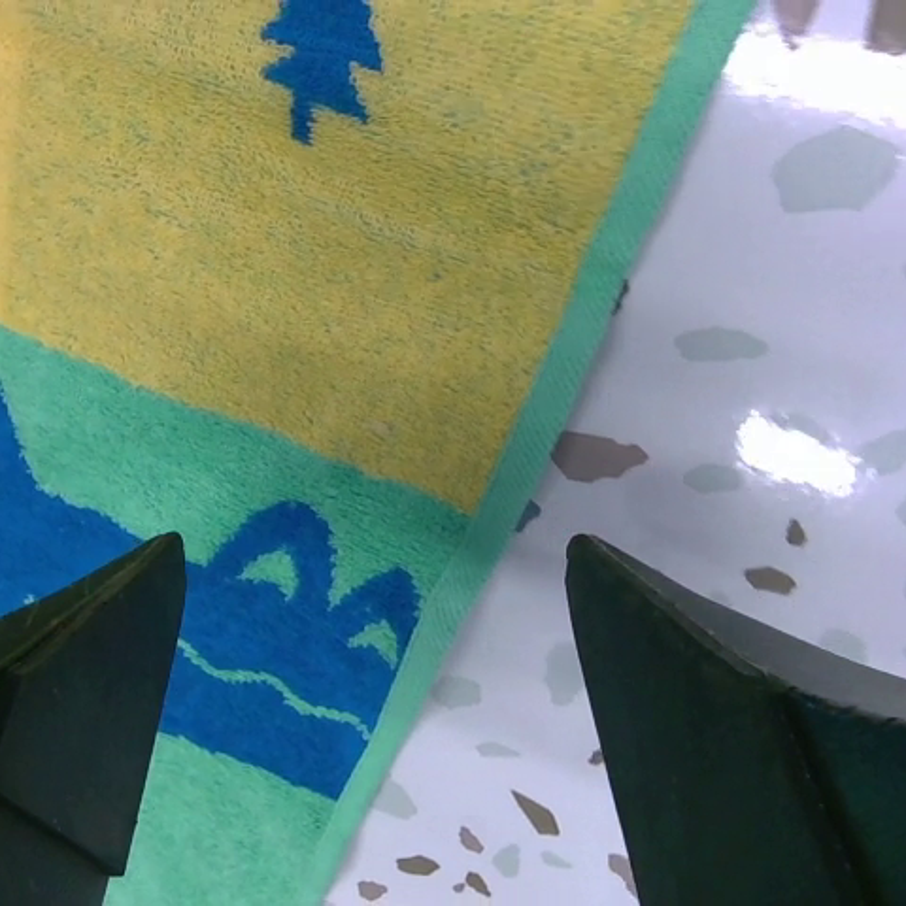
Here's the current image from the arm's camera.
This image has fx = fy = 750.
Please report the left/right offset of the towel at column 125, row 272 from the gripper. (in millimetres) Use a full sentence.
The side-to-side move that centers the gripper on the towel at column 125, row 272 is 60 mm left.
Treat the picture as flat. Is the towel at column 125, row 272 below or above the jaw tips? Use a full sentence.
In the picture, the towel at column 125, row 272 is above the jaw tips.
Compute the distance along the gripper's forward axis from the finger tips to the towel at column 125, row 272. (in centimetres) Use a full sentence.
Along the tool axis, the towel at column 125, row 272 sits beyond the tool tip by 6.6 cm.
